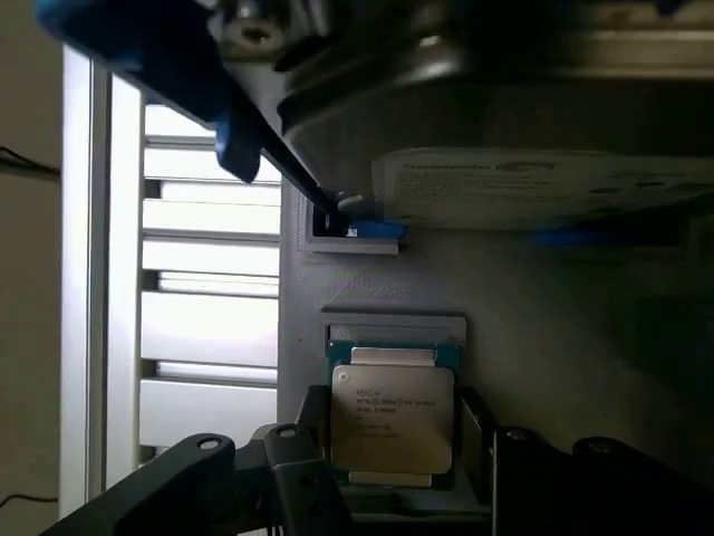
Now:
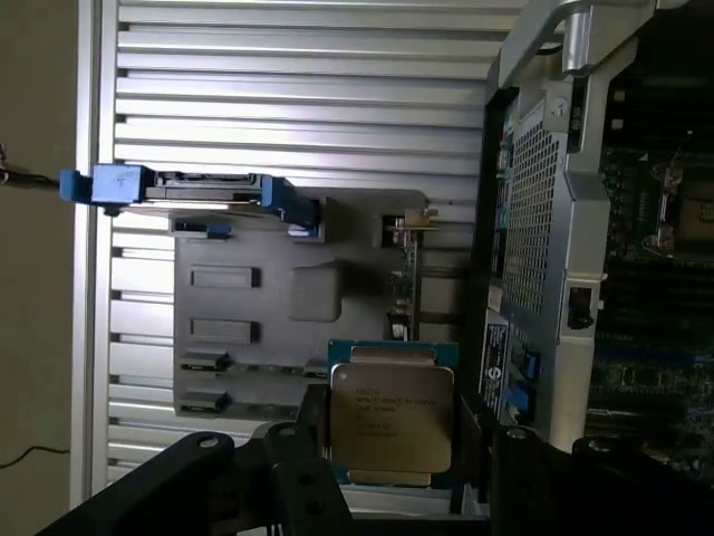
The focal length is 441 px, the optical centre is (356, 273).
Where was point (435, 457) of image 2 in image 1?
moved
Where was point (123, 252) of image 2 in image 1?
[161, 280]
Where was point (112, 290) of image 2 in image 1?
[141, 359]
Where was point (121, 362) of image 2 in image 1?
hidden
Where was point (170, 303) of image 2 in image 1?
[265, 385]
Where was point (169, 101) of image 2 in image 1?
out of view
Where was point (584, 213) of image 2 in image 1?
out of view
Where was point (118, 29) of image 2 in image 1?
out of view
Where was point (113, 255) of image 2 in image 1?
[143, 286]
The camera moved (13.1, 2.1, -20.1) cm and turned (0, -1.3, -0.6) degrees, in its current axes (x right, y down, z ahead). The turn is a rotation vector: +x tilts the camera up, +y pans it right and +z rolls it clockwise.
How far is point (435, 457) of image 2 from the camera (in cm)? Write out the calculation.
Match in image 1: it moved, so can't triangulate
Depth by eye ≈ 13.3 cm
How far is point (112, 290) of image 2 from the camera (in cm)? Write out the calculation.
Match in image 1: (141, 359)
Lens distortion: small
Corrected for the turn = (141, 359) rotated by (0, 1.3, 0.6) degrees = (152, 356)
Disparity in y = 356 - 290 = 66 px
Pixels from centre = 356 - 273 = 83 px
Depth = (focal length × move down - pixels from centre × move ahead) / disparity = (441 × 2.1 - 83 × (-20.1)) / 66 = (926.1 - (-1668.3)) / 66 = 2594.4 / 66 = 39.3 cm
